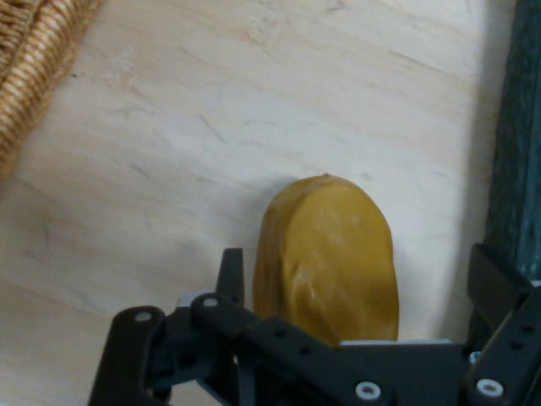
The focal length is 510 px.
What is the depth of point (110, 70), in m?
0.24
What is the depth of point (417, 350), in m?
0.12
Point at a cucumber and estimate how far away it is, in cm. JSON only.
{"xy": [514, 144], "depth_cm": 23.4}
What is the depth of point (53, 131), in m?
0.23
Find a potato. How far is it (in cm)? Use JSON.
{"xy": [328, 257], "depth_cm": 18.4}
